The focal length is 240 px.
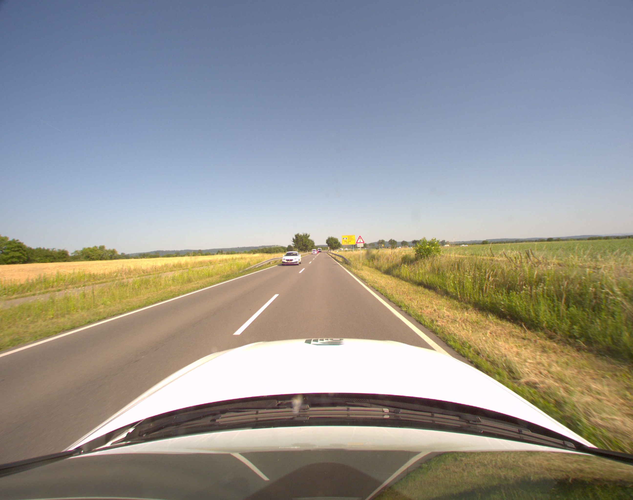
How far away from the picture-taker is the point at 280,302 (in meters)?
6.91

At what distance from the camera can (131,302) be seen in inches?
298

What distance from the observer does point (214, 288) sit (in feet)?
33.7

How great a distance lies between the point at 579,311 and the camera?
4.48 metres

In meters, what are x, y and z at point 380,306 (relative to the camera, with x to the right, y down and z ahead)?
(1.60, 1.53, 6.35)

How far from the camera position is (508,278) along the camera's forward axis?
6.73 m

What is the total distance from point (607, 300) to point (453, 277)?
15.6 ft

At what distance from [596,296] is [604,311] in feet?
2.09

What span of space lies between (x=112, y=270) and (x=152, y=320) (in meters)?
14.3

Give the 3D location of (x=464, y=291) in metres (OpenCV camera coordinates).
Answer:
(4.48, 1.33, 7.41)

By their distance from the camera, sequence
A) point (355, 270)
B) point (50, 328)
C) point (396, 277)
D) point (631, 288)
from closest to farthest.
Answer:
point (631, 288), point (50, 328), point (396, 277), point (355, 270)

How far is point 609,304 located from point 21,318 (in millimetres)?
13421

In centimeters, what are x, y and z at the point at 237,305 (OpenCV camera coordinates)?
(-238, 159, 675)

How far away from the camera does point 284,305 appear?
6.66m

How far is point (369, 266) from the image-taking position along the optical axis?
21525 millimetres

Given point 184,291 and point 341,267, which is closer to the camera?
point 184,291

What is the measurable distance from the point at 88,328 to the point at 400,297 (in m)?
7.53

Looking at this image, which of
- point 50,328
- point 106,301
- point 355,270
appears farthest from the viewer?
point 355,270

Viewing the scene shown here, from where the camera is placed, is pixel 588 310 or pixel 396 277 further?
pixel 396 277

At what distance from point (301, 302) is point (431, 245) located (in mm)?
9101

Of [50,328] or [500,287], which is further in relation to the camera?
[500,287]

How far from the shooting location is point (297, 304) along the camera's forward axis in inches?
263

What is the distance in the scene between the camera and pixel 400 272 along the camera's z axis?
1300 cm
